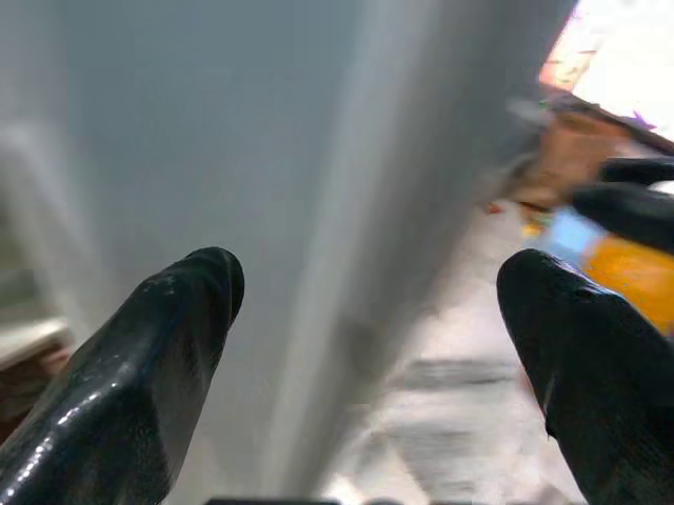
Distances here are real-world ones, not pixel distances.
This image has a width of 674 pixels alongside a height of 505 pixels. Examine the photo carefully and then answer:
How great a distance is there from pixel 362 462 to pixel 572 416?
0.85 meters

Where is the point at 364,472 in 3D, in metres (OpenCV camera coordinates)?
(0.048, 0.419, 0.826)

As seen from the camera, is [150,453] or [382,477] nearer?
[150,453]

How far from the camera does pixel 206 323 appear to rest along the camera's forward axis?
7.9 centimetres

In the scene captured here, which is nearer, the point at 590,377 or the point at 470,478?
the point at 590,377

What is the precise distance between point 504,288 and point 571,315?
0.03m

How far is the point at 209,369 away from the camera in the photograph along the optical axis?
0.274ft

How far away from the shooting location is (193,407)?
0.249ft

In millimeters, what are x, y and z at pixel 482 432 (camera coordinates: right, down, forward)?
(301, 374, 903)

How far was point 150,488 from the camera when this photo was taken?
6.4cm

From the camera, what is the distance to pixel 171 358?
6.4cm

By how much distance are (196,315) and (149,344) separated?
1.3cm

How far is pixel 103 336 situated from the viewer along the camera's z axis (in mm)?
63

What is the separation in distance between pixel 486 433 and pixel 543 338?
36.94 inches

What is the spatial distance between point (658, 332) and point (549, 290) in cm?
1.8

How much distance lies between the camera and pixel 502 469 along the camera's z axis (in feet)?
2.84

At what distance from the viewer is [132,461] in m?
0.06

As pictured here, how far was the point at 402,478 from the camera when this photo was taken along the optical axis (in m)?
0.83

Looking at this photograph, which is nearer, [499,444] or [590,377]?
[590,377]

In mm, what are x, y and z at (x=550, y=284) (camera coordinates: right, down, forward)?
(40, 6, 81)
